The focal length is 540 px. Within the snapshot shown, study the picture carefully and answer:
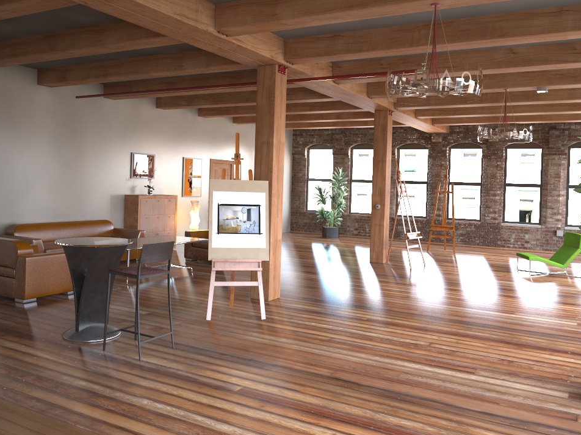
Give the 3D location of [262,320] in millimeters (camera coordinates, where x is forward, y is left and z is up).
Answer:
(6116, 311, -1147)

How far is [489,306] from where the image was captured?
23.8 feet

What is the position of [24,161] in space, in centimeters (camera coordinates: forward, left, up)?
(914, 454, 95)

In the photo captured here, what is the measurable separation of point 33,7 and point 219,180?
259cm

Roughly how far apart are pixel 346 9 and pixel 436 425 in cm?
350

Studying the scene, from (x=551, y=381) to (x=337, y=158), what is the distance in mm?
12508

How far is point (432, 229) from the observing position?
13.1 metres

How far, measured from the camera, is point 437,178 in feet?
49.6

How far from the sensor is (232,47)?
241 inches

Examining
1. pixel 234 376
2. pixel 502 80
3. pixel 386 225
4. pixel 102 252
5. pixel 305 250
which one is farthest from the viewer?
pixel 305 250

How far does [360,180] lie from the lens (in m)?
16.4

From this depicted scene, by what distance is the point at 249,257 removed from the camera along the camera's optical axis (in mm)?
6216

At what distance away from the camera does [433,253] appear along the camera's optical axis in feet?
42.2

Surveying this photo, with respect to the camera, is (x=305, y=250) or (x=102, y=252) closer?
(x=102, y=252)

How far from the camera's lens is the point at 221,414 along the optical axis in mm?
3625

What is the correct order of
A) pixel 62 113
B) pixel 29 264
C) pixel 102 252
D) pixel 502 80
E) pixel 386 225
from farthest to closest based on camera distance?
1. pixel 386 225
2. pixel 62 113
3. pixel 502 80
4. pixel 29 264
5. pixel 102 252

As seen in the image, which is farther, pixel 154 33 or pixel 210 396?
pixel 154 33

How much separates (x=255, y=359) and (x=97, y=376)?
4.27 feet

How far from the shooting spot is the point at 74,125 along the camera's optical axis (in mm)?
9969

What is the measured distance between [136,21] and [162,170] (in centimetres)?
712

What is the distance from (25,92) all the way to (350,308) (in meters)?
6.57

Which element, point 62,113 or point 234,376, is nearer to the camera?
point 234,376

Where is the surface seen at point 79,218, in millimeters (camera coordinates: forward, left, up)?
(10237, 4003, -15)
